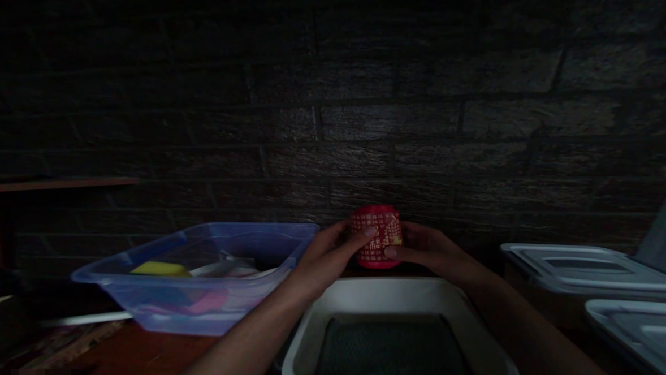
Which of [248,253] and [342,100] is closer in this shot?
[342,100]

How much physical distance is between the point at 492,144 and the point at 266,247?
0.65 meters

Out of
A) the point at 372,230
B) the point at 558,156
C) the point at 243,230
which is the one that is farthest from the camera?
the point at 243,230

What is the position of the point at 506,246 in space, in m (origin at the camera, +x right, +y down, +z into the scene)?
(0.397, 0.181, 0.338)

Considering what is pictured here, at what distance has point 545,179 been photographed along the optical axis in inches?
12.66

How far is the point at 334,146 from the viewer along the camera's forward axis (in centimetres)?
43.0

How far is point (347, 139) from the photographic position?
41.7 cm

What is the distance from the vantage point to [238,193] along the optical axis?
20.98 inches

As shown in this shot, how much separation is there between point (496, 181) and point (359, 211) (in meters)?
0.36

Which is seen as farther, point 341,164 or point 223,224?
point 223,224

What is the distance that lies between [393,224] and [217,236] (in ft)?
1.65

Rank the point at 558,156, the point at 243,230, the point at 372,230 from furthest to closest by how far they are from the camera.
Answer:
the point at 243,230
the point at 558,156
the point at 372,230

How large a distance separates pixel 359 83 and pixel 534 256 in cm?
60.8

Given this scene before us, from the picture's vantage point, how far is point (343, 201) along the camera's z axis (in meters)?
0.47

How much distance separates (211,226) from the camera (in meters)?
0.54

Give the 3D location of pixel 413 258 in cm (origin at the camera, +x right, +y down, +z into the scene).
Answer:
(10.0, 11.8, 20.4)

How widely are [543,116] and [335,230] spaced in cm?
50.4

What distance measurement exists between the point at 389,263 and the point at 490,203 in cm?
34.9

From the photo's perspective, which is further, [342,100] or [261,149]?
[261,149]

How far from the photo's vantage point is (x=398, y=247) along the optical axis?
0.21 metres

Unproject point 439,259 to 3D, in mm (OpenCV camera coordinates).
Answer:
(130, 117, 195)

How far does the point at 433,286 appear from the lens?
272 mm

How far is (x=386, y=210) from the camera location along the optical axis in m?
0.25
